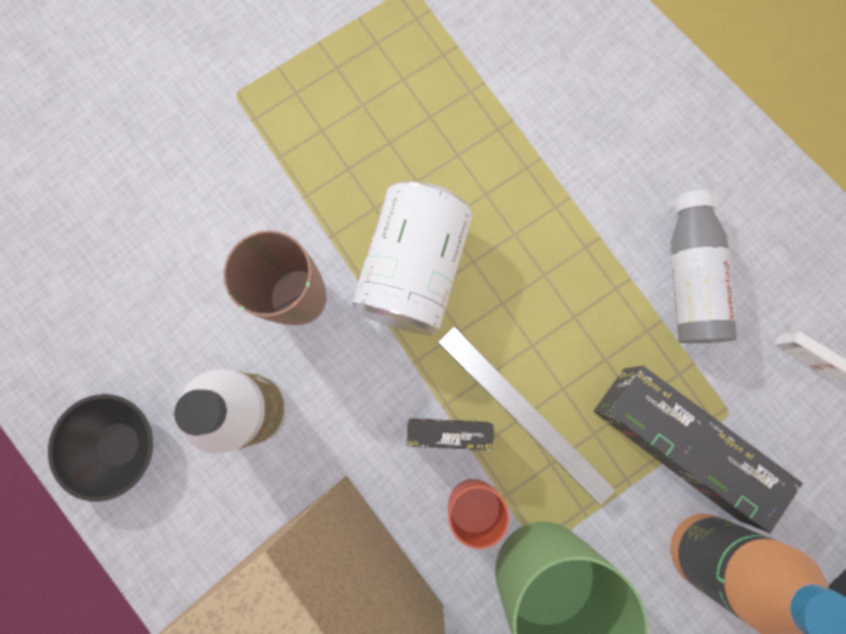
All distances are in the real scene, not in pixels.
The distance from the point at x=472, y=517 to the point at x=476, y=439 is 8.0 centimetres.
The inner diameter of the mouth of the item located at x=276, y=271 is 5.9 centimetres.
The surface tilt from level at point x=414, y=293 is 19°.
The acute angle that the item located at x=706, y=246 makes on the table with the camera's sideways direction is 89°.
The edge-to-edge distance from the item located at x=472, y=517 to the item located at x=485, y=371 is 5.3 centimetres.
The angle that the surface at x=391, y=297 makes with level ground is 5°.
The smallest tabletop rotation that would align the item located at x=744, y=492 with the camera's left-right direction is 38°.
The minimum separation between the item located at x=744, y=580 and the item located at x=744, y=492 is 0.6 centimetres.
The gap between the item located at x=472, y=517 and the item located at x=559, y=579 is 1.3 centimetres.
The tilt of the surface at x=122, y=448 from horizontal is 0°.
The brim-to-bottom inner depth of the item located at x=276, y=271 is 9.7 centimetres.
